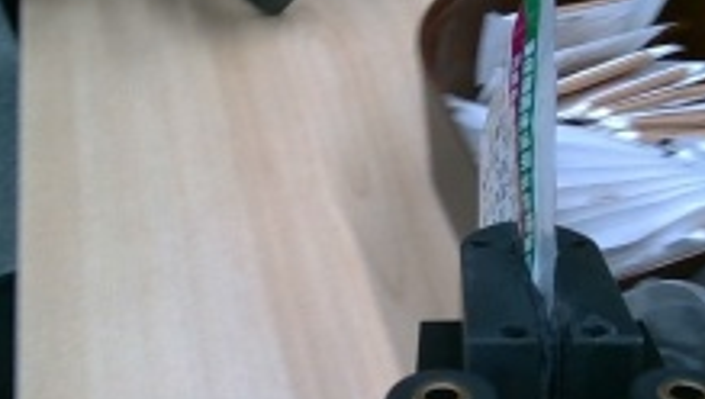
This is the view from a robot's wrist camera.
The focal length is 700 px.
What's the depth of the stick packets seen at (687,152) in this frame, in cm? about 19.3 cm
Ranking the point at (88,14) and the point at (449,300) by distance from the camera, which comes out farther? the point at (88,14)
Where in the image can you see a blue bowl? not in frame
Estimate the distance between the camera and the point at (226,255). I need it in cm. about 26.0 cm
